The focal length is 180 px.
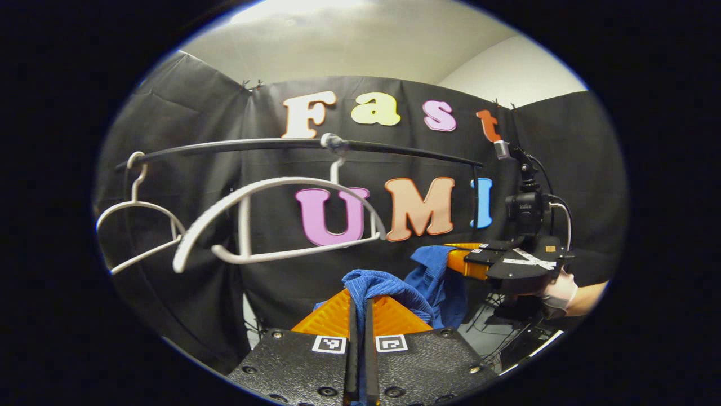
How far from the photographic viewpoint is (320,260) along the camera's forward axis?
773 millimetres

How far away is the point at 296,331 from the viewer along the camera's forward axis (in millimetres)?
66

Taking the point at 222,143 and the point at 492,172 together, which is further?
the point at 492,172

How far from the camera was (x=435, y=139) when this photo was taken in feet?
2.540

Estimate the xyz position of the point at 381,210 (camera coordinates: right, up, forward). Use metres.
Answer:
(0.089, -0.021, 0.763)

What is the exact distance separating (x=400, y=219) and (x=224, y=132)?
0.937 m

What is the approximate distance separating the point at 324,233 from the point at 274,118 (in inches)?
26.93

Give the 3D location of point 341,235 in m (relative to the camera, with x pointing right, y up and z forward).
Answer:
(-0.082, -0.153, 0.784)

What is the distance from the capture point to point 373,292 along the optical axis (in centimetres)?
12.3

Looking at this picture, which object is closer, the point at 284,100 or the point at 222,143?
the point at 222,143

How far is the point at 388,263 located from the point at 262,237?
1.994 feet

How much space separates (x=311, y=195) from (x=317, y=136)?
30.7 cm

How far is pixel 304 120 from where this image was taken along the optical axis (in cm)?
72.3

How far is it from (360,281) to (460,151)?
3.001 ft

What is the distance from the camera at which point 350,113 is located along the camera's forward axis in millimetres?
742

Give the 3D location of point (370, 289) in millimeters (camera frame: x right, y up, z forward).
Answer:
(8, -74, 126)

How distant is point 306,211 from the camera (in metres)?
0.765

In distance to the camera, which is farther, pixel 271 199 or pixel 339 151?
pixel 271 199

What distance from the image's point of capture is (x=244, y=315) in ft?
2.050

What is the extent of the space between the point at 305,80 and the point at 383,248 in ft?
3.536

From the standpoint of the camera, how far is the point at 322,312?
0.095 meters
